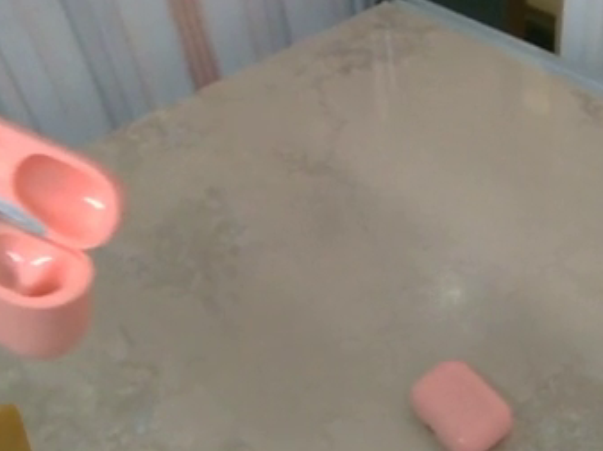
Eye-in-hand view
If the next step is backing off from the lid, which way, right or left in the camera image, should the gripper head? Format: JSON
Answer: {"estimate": "right"}
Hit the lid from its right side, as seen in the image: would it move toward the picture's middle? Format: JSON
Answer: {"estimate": "no"}
